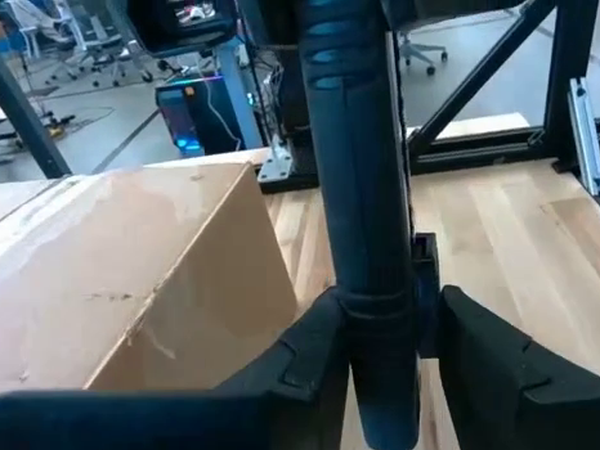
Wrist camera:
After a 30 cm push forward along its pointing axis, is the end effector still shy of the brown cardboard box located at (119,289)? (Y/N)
N
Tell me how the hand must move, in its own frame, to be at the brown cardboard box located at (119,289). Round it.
Shift 14 cm to the left, 6 cm down and 11 cm forward.
